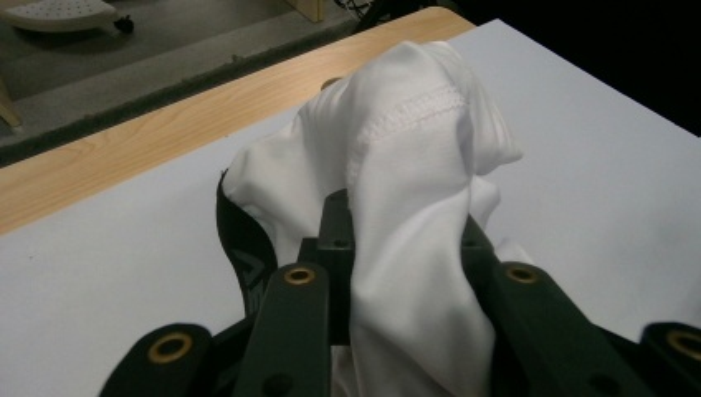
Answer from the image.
<question>Looking at this photo, is the surface at [311, 68] farther from the camera than the surface at [147, 275]?</question>
<answer>yes</answer>
<question>Where along the depth axis is the surface at [443, 136], counting from the camera? [inches] Leave out the unit.</question>
<answer>3.2</answer>
<question>what depth is the white cloth located at [405, 199] at
[inches] Leave out the unit.</question>
<answer>3.2</answer>
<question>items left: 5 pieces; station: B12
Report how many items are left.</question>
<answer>5 pieces</answer>
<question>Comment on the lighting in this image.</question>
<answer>The lighting is dim and uneven, with the upper right corner almost black.</answer>
<question>The surface at [68, 91] is how far from the camera? [inches] Leave out the unit.</question>
<answer>48.2</answer>
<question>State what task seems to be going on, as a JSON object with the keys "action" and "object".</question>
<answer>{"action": "gripping", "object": "white fabric item"}</answer>
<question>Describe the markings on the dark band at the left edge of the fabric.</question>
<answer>The black band has faint grey lettering on it, only partly visible.</answer>
